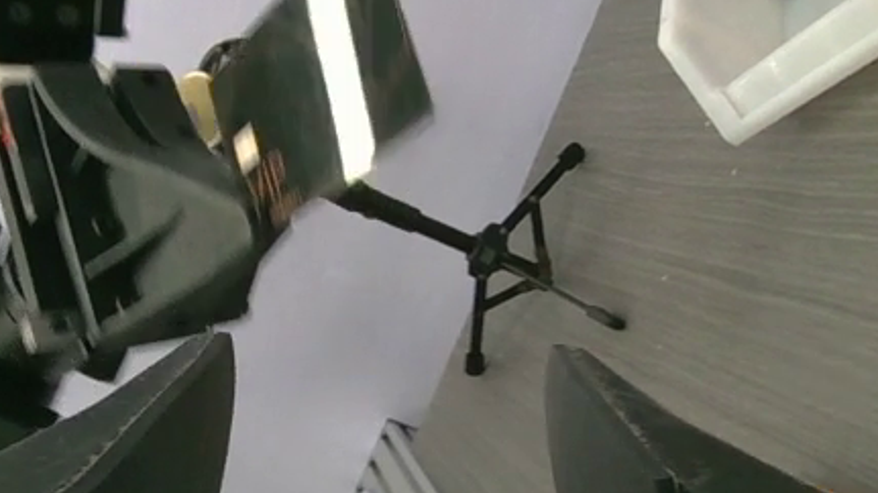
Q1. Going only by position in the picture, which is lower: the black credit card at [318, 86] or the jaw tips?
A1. In the picture, the jaw tips appear lower than the black credit card at [318, 86].

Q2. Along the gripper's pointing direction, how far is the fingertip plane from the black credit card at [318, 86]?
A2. Something like 8.9 cm.

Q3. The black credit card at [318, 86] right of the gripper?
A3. no

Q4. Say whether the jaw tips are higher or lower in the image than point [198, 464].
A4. In the image, the jaw tips appear higher than point [198, 464].

